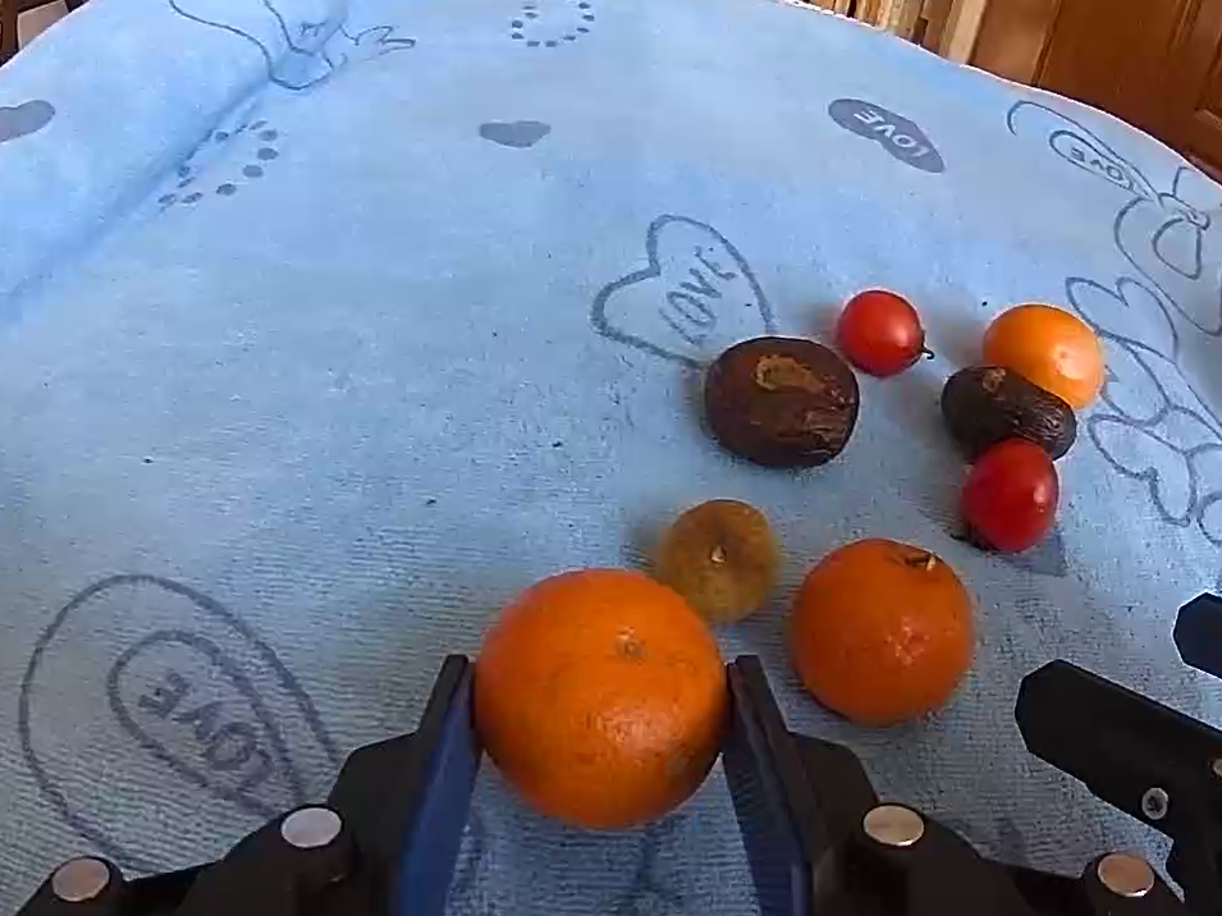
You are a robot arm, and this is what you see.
Q1. In the robot's view, is the large orange near (600,695) wider than 0.07 m? Answer in JSON.
A1. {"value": false}

Q2. Judging by the image, which way, down or up, should the blue towel near (91,360) go to reach the large orange near (600,695)? Answer in JSON.
A2. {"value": "down"}

Q3. Is the large orange near (600,695) supposed to come closer to the camera or go farther from the camera to get to the blue towel near (91,360)? Answer in JSON.
A3. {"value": "farther"}

Q4. State whether the large orange near (600,695) lies to the right or left of the blue towel near (91,360) as seen in the image. Answer in JSON.
A4. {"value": "right"}

